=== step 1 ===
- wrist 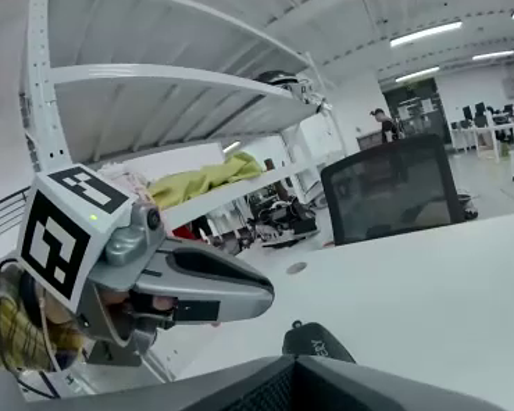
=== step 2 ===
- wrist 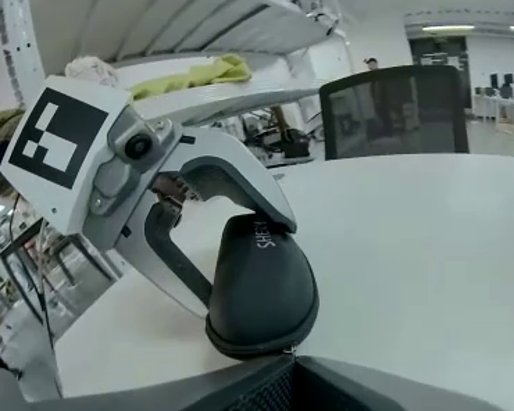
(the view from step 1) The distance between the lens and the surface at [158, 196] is 29 inches.
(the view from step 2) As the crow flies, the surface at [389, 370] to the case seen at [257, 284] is 4 inches.
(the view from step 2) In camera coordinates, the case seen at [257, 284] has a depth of 4 inches.
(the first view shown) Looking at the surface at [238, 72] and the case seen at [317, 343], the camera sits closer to the case seen at [317, 343].
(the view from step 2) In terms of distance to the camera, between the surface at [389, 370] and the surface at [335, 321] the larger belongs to the surface at [335, 321].
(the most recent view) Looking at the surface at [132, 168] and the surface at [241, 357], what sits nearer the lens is the surface at [241, 357].
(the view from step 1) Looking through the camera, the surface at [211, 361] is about 12 inches away.
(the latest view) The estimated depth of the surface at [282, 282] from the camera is 4 inches.
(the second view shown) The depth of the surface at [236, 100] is 29 inches.
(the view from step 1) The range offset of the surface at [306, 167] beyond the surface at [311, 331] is 35 inches.
